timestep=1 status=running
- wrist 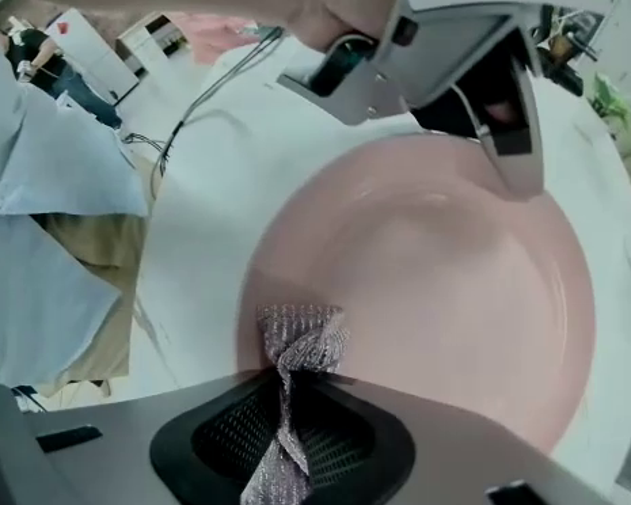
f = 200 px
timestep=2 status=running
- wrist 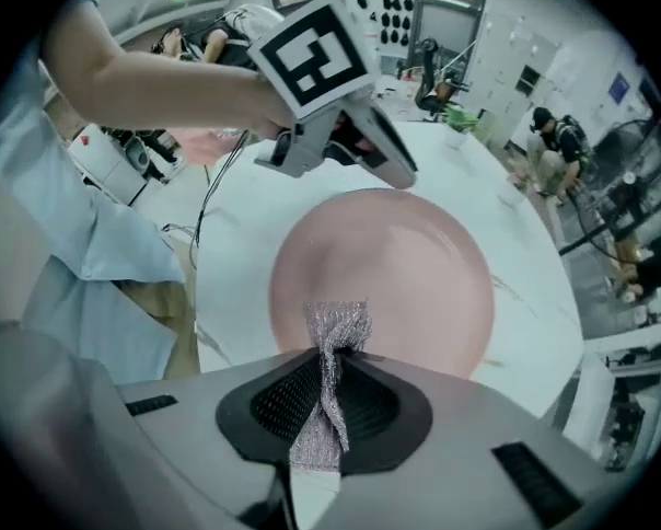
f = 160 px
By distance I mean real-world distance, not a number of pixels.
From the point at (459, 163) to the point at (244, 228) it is 0.44 m.
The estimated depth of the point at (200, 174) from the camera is 1.42 m.
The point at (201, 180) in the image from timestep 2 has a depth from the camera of 1.38 m.
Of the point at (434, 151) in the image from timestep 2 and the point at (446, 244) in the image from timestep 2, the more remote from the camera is the point at (434, 151) in the image from timestep 2.
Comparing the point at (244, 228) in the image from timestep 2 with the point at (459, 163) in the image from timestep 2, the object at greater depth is the point at (459, 163) in the image from timestep 2.
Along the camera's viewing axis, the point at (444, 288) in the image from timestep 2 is 0.18 m out.
